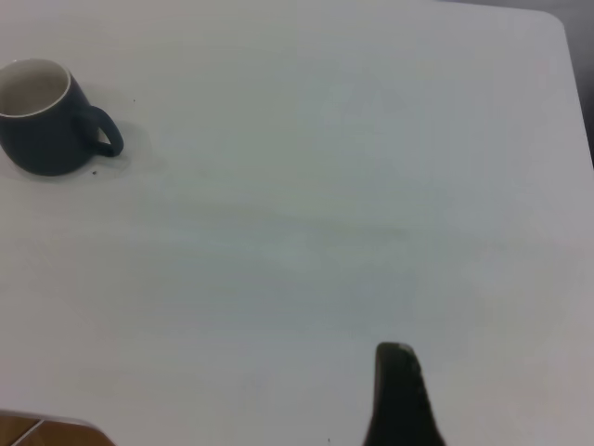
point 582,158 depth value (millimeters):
573
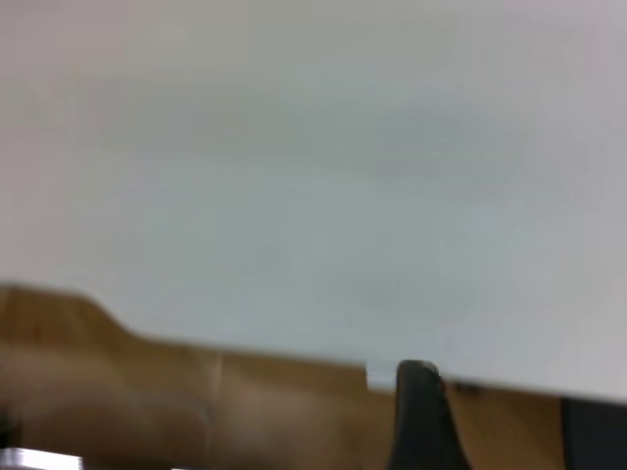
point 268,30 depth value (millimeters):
455
